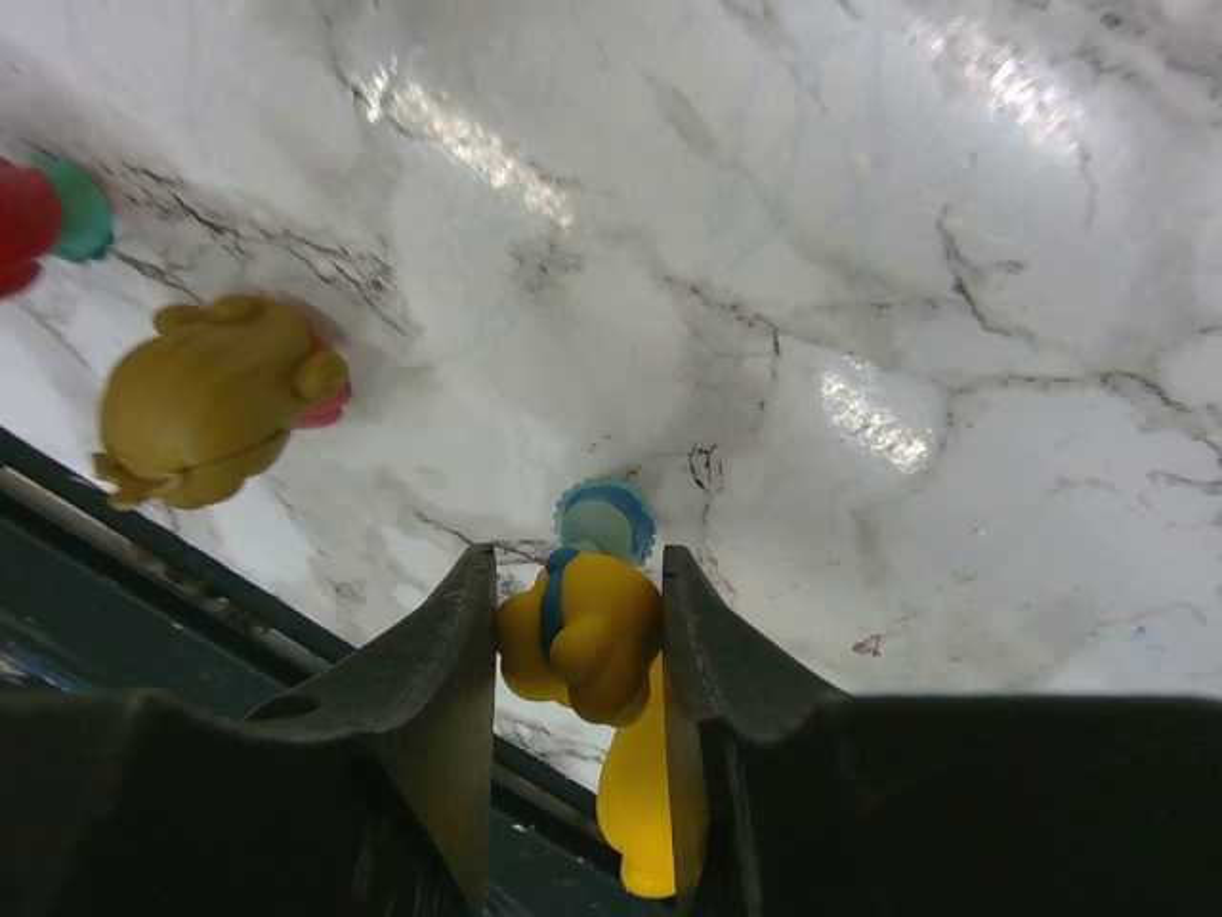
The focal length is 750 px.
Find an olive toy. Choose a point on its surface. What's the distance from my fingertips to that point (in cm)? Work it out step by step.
Where the fingertips would meet: pixel (585, 561), depth ≈ 14.9 cm
Olive toy: pixel (207, 398), depth ≈ 14.7 cm
Forward = object depth - fingertip depth = 14.7 - 14.9 = -0.2 cm
Right of the fingertips ≈ -7.4 cm
Down from the fingertips ≈ -3.2 cm
Total distance = √(forward² + right² + down²) = √((-0.2)² + (-7.4)² + (-3.2)²) = 8.1 cm
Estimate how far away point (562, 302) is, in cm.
17.0
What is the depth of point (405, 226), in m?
0.167
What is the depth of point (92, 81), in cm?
16.3
